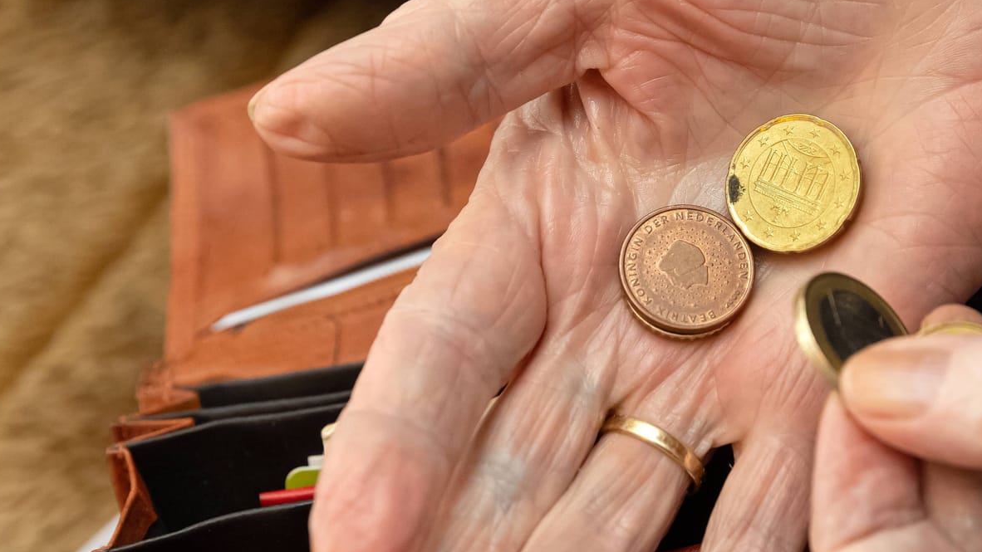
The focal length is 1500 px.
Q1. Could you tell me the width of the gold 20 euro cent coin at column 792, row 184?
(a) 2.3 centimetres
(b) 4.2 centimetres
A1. a

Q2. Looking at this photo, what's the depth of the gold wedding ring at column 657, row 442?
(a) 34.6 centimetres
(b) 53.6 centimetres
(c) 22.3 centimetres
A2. c

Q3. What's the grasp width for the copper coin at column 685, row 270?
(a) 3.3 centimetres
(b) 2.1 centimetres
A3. b

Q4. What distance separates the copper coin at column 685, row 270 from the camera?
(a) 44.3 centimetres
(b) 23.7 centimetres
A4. b

